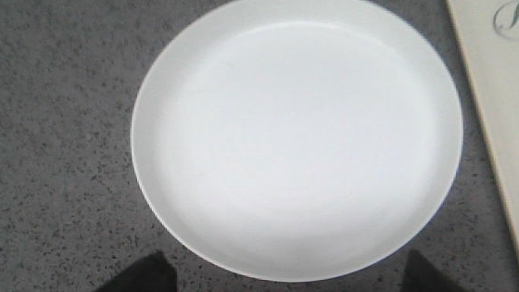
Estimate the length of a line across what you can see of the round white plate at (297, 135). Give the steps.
Real size ~ 18.3 cm
Edges: (131, 135), (462, 135)
Size in the image = 462 - 131 = 331 px
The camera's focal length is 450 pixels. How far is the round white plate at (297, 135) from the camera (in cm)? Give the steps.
Depth = focal length * real size / size in the image = 450 * 18.3 / 331 = 24.9 cm
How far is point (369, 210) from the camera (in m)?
0.251
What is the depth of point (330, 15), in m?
0.292
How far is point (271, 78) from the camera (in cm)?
28.6
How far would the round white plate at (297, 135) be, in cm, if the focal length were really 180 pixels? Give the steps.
Depth = focal length * real size / size in the image = 180 * 18.3 / 331 = 10.0 cm
